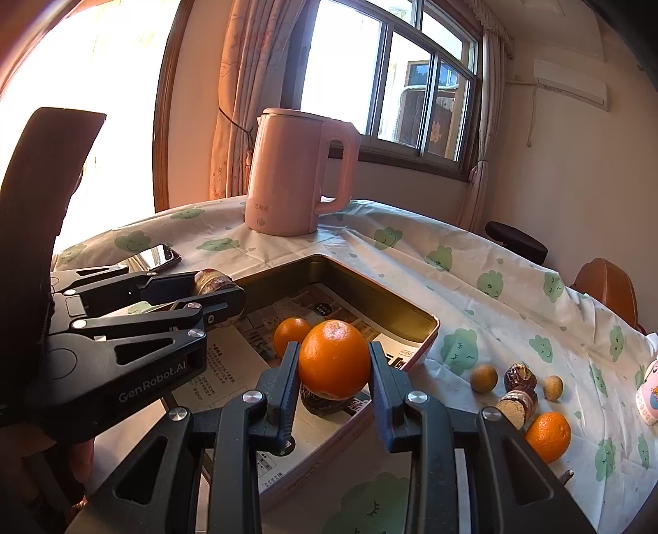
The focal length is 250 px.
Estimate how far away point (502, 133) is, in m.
1.696
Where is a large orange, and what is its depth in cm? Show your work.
Position in the image: (334, 356)
Opposite edges: (299, 359), (369, 359)
Span in the image = 369 - 299 = 70 px
True span ~ 3.0 cm
Depth = focal length * true span / span in the image = 250 * 3.0 / 70 = 10.7 cm
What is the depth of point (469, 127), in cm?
168.6
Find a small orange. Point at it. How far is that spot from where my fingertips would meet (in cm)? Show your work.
Where the fingertips would meet: at (333, 352), depth ~ 12.9 cm
Small orange: at (293, 329), depth ~ 18.6 cm
Ahead = object depth - fingertip depth = 18.6 - 12.9 = 5.7 cm
Right of the fingertips ~ -3.0 cm
Down from the fingertips ~ -0.2 cm
Straight-line distance = sqrt(ahead**2 + right**2 + down**2) = sqrt(5.7**2 + (-3.0)**2 + (-0.2)**2) = 6.4 cm
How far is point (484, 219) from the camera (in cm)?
213.1
